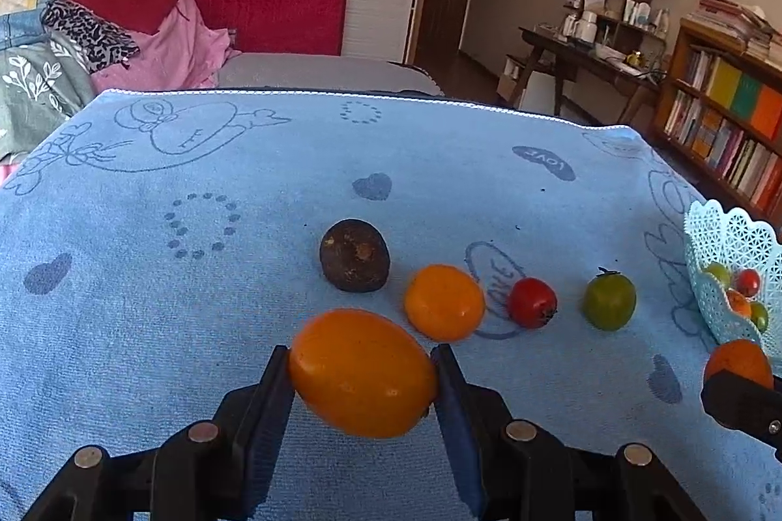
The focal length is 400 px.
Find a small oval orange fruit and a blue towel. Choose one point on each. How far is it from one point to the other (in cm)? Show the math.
Small oval orange fruit: at (360, 370), depth ≈ 10.3 cm
Blue towel: at (132, 279), depth ≈ 19.9 cm
Offset in the image plane ≈ 13.0 cm
Depth offset = 19.9 - 10.3 = 9.6 cm
Distance = √(offset in the image plane² + depth offset²) = √(13.0² + 9.6²) = 16.2 cm
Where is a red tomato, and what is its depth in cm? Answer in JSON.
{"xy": [530, 303], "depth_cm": 20.4}
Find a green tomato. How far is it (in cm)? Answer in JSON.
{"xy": [610, 297], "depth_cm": 20.6}
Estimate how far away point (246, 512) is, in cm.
6.5
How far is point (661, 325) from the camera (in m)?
0.226
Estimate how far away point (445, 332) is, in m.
0.191
